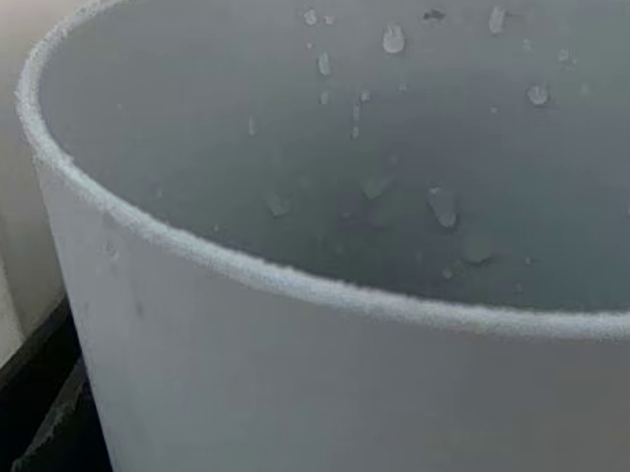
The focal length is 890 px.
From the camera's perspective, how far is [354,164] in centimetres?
12.6

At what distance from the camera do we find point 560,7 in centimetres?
11.5

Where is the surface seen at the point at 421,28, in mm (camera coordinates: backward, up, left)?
(-119, 27, -14)

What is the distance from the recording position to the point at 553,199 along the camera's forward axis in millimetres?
126

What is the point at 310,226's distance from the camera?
129 mm

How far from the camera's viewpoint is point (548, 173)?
0.410ft

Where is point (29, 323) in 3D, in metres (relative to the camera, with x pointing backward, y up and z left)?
(-0.116, -0.011, 0.035)

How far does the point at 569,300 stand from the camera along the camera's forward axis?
0.131 meters

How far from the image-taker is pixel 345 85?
0.396 ft

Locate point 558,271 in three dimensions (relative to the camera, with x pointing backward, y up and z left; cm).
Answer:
(-13.0, -0.5, -3.7)

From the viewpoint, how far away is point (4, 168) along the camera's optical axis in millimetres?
107

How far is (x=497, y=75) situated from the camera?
121mm
